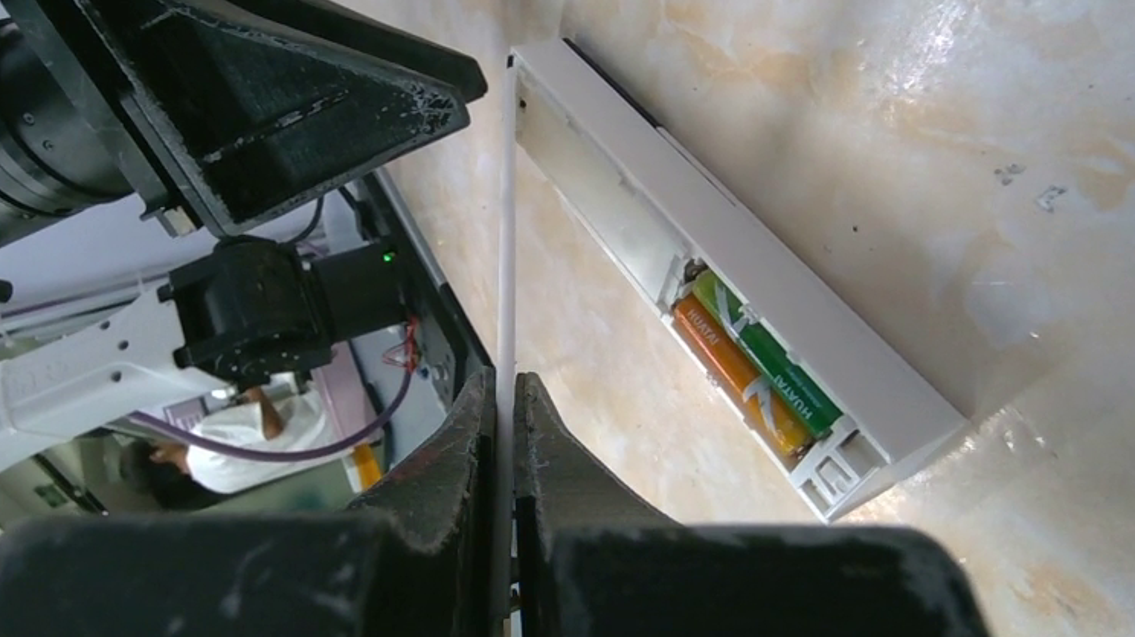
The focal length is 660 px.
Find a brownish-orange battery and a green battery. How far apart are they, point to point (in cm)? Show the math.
Brownish-orange battery: at (766, 412), depth ≈ 13.8 cm
Green battery: at (807, 400), depth ≈ 13.0 cm
Offset across the image ≈ 0.6 cm
Depth offset = 13.8 − 13.0 = 0.8 cm
Total distance = √(offset across the image² + depth offset²) = √(0.6² + 0.8²) = 1.0 cm
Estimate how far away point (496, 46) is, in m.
0.257
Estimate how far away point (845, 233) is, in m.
0.137
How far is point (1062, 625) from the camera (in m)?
0.119
